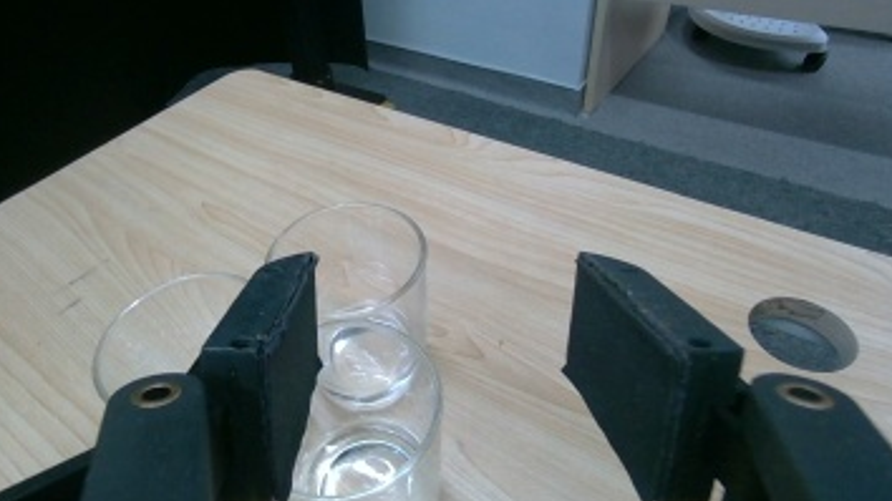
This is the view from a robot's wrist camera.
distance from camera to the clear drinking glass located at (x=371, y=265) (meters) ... 0.267
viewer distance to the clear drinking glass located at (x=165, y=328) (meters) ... 0.244
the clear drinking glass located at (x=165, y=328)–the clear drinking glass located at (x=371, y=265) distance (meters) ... 0.098
